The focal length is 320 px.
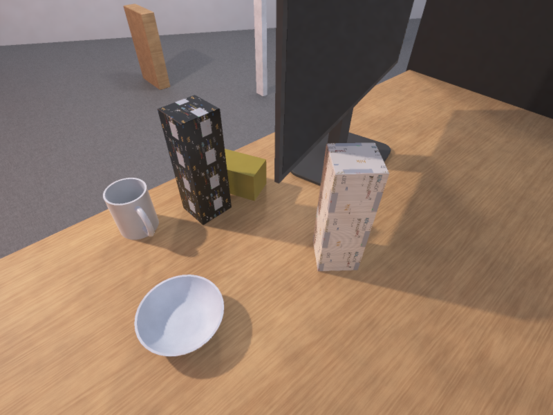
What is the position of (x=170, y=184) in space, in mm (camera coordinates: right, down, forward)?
(-223, -49, 676)

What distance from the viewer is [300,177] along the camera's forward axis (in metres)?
0.692

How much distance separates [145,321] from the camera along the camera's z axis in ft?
1.449

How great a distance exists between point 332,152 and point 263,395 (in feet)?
1.032

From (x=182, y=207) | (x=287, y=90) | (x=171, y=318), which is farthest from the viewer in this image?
(x=182, y=207)

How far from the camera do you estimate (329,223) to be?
44.5cm

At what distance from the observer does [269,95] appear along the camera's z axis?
2490mm

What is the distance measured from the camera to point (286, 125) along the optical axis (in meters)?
0.422

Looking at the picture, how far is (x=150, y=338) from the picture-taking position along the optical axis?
42.7 centimetres

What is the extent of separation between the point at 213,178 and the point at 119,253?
0.666 ft

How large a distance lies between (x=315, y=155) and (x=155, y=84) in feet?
7.331

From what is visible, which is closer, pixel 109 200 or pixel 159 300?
pixel 159 300

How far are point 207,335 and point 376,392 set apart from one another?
22.8 cm

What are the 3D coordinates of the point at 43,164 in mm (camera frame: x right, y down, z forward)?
(-1326, -246, 1832)

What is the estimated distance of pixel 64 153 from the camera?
190.6cm

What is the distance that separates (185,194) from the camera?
0.578 metres

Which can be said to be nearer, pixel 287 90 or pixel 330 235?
pixel 287 90

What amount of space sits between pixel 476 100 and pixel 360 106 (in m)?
0.362

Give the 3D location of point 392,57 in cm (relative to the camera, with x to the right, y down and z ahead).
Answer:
(27.0, -35.1, 75.2)

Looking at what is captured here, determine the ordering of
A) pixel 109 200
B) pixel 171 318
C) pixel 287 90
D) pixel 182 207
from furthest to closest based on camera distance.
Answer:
pixel 182 207, pixel 109 200, pixel 171 318, pixel 287 90

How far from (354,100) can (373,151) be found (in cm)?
25.9

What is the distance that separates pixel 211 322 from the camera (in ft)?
1.480

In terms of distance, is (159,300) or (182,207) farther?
(182,207)
